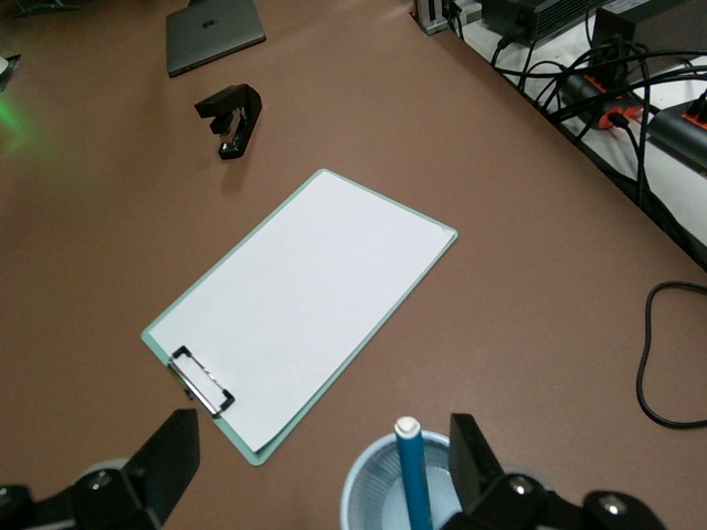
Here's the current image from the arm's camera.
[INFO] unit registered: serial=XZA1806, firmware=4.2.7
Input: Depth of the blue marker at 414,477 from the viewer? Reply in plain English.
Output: The blue marker at 414,477 is at a depth of 257 millimetres.
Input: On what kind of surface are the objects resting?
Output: Most of the objects rest on a flat, brown surface.
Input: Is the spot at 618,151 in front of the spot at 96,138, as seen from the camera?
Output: yep
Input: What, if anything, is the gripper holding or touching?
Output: Nothing that can be seen
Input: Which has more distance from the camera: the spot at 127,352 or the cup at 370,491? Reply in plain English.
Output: Comparing how far the cup at 370,491 and the spot at 127,352 are from the camera, the farther is the spot at 127,352.
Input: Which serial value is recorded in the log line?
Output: The recorded serial value is XZA1806.
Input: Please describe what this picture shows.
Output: The picture shows a brown surface holding a clipboard with blank white paper, a black stapler, a closed grey laptop and a light blue container with a blue marker, with black cables and electronic equipment to the upper right and dark gripper parts along the bottom edge.
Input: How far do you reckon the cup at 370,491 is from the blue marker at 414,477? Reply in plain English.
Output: The actual distance between the cup at 370,491 and the blue marker at 414,477 is close to 42 millimetres.
